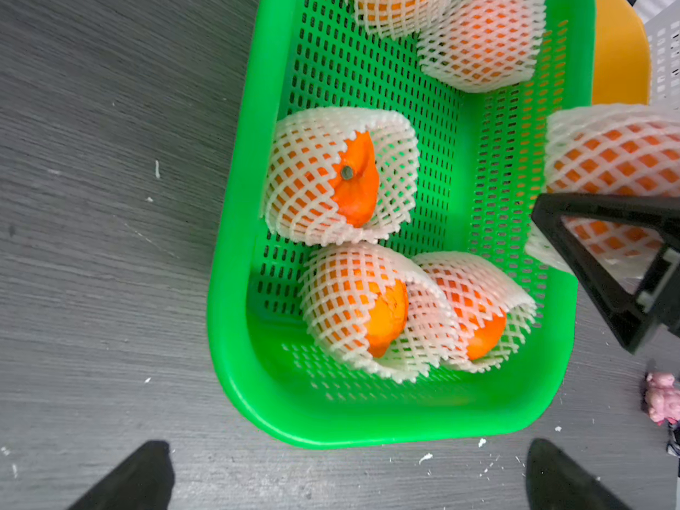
Looking at this photo, what's the depth of the spot at (326,295)? Tell me briefly.
Depth: 21.9 cm.
Which sits closer to the camera, the spot at (510,502) or the spot at (458,19), in this frame? Tell me briefly.
The spot at (458,19) is closest.
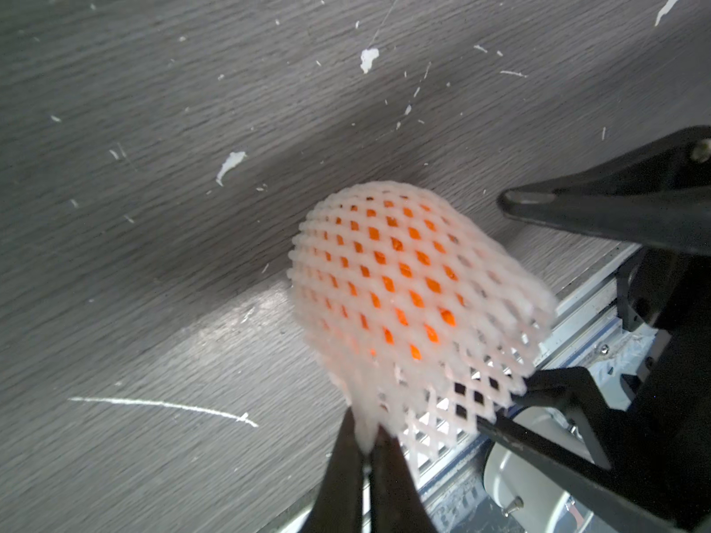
Looking at this photo, what's the depth of the spot at (634,100)? Tell me briefly.
Depth: 20.6 cm.
Which sits closer to the camera, the spot at (78,381) or the spot at (217,472), in this frame? Tell me briefly.
The spot at (78,381) is closest.
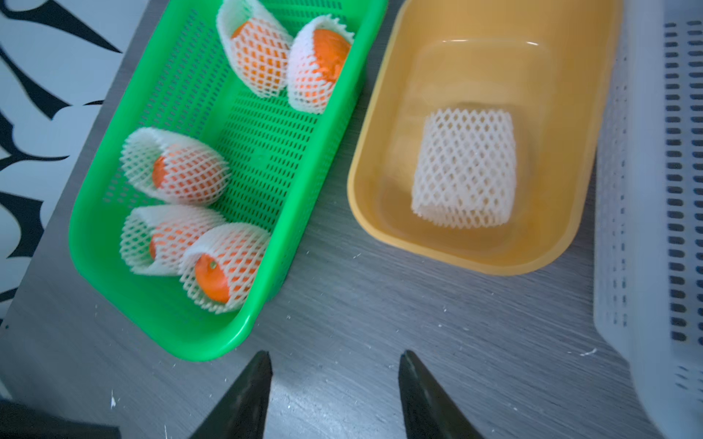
Looking at this photo, what's the depth of the green basket at (77,235)? Tell me briefly.
Depth: 27.1 cm.
Which sits closer to the camera, the spot at (558,20) or the spot at (49,306), in this frame? Tell me briefly.
The spot at (558,20) is closest.
